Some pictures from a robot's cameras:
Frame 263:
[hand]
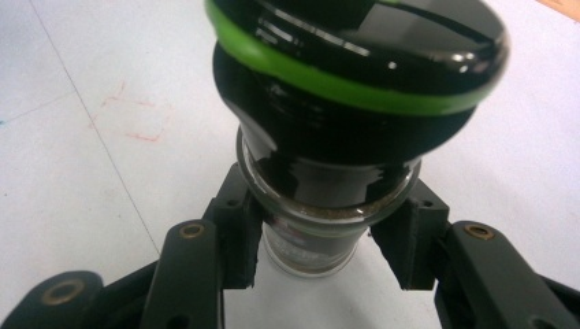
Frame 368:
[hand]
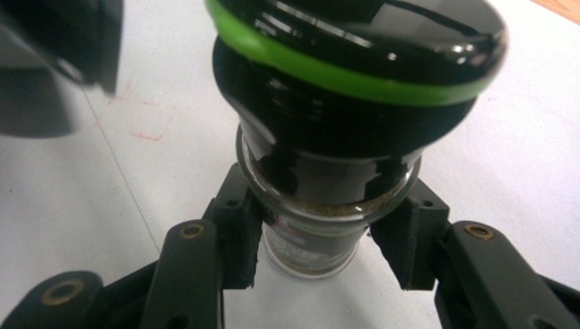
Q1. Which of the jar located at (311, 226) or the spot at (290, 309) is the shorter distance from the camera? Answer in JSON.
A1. {"result": "jar located at (311, 226)"}

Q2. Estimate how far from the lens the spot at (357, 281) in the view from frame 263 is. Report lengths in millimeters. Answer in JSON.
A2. {"result_mm": 125}

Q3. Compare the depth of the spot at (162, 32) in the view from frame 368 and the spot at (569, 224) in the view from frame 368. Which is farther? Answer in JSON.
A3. {"result": "spot at (162, 32) in the view from frame 368"}

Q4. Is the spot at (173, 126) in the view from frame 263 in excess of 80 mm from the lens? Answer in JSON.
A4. {"result": true}

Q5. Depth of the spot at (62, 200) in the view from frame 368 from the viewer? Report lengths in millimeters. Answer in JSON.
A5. {"result_mm": 144}

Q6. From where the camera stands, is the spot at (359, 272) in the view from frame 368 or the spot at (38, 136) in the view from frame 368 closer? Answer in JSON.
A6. {"result": "spot at (359, 272) in the view from frame 368"}

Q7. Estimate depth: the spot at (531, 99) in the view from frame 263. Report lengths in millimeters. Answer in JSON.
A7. {"result_mm": 172}

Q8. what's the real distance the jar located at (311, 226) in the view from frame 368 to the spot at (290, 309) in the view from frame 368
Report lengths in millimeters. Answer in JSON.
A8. {"result_mm": 65}

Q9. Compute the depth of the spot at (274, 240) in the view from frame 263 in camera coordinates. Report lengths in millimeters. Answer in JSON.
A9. {"result_mm": 93}

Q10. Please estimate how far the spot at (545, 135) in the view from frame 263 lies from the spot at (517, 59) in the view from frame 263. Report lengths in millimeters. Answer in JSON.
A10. {"result_mm": 58}

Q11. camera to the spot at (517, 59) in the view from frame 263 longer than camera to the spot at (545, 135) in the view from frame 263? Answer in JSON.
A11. {"result": true}

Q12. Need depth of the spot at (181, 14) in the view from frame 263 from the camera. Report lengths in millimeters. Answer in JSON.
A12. {"result_mm": 210}

